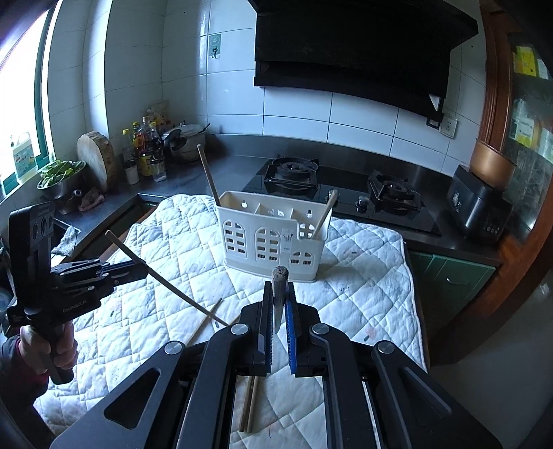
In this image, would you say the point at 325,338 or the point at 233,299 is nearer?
the point at 325,338

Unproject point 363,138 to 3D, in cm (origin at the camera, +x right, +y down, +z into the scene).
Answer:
(42.8, -47.4, 90.1)

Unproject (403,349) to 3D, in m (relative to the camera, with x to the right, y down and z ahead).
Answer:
(0.226, 0.200, 0.285)

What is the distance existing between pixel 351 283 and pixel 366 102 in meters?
0.86

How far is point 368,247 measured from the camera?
0.50m

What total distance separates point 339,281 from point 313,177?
1.590 ft

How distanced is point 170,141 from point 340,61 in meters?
0.81

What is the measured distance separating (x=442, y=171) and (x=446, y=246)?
1.903ft

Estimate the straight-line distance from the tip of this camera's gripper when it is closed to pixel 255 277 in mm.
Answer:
293

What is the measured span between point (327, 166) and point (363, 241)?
61.8 cm

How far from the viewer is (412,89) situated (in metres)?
0.63

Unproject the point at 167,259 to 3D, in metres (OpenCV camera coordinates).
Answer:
(-0.244, 0.055, 0.437)

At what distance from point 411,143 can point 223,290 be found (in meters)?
1.06

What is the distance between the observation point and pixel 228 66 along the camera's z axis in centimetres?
81.2

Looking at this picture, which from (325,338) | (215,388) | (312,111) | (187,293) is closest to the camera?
(215,388)

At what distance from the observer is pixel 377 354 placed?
0.203 feet

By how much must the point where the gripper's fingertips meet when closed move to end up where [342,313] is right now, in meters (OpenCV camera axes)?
(0.120, 0.104, 0.222)

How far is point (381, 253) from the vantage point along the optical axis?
0.48m

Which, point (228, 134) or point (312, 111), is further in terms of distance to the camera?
point (228, 134)

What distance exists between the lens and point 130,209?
714mm

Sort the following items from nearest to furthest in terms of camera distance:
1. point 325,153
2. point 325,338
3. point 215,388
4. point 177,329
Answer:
point 215,388 < point 325,338 < point 177,329 < point 325,153

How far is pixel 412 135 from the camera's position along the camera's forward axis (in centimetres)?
80.5

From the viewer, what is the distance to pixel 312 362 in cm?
6.5

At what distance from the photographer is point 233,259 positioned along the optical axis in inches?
16.48

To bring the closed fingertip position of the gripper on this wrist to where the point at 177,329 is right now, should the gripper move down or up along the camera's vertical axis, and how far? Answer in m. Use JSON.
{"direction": "down", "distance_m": 0.122}

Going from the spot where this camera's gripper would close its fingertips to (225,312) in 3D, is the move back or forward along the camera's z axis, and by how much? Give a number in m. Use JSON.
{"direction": "forward", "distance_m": 0.217}

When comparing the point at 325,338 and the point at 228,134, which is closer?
the point at 325,338
